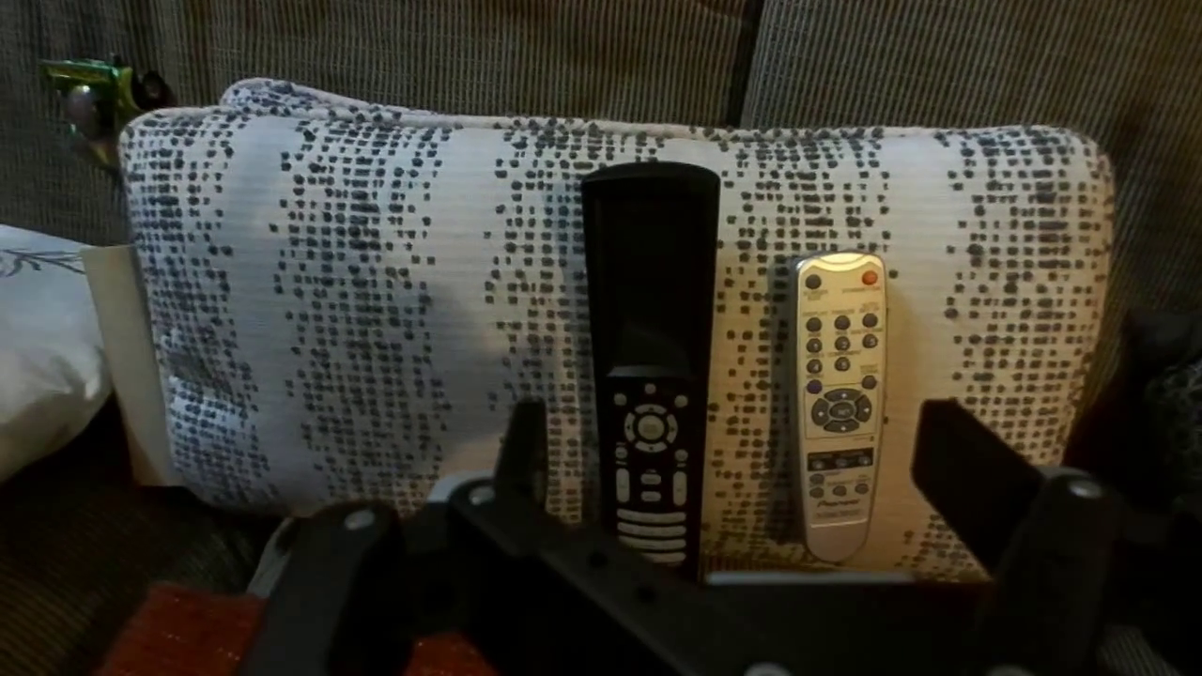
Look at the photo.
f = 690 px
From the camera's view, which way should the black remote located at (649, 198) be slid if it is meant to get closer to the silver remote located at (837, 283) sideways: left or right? right
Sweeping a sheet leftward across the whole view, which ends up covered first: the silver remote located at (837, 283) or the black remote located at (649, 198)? the silver remote
